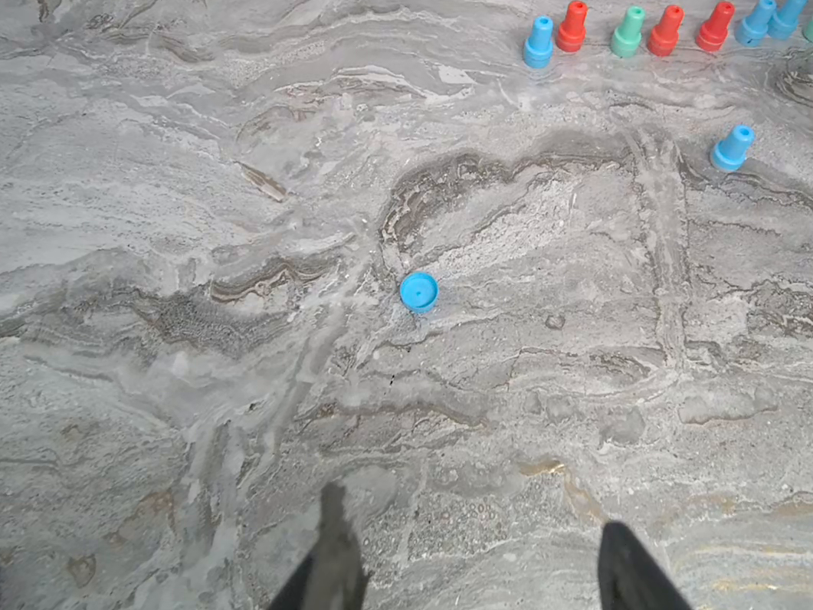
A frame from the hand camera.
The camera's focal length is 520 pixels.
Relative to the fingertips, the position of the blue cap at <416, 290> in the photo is higher.
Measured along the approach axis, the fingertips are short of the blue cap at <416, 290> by 247 millimeters.
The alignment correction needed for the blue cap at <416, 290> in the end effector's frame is 43 millimeters left and 89 millimeters down.
